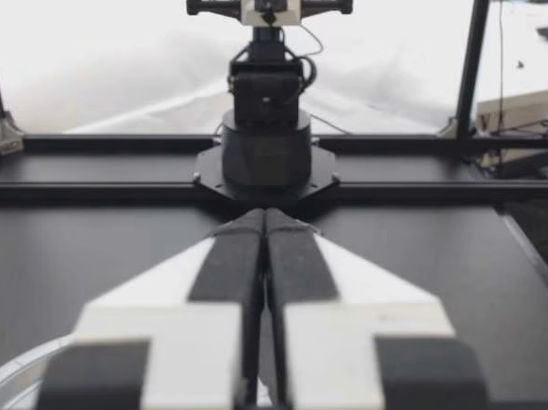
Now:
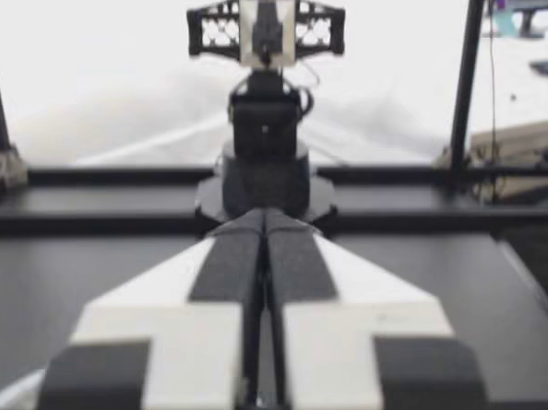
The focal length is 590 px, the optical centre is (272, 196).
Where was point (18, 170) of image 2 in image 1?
[14, 138]
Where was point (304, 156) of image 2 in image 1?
[306, 127]
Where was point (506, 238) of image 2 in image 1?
[510, 210]
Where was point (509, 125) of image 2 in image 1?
[516, 95]
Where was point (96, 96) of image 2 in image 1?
[93, 61]
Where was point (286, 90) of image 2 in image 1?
[288, 59]
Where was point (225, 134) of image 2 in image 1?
[226, 101]
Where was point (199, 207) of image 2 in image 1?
[198, 179]
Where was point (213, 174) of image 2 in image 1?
[213, 144]
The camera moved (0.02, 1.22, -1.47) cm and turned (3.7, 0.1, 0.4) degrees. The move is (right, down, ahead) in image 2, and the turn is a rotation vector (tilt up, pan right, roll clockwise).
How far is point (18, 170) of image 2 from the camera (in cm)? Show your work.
In image 1: (14, 138)
Lens distortion: small
Without the rotation = (14, 138) rotated by (-3.7, -0.1, -0.4) degrees = (14, 178)
Parallax in y = 178 - 170 = 8 px, too small to triangulate
Depth by eye ≈ 94.7 cm
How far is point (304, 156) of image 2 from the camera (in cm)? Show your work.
In image 1: (306, 127)
Lens distortion: small
Without the rotation = (306, 127) rotated by (-3.7, -0.1, -0.4) degrees = (304, 165)
Parallax in y = 165 - 156 = 9 px, too small to triangulate
Depth by eye ≈ 78.9 cm
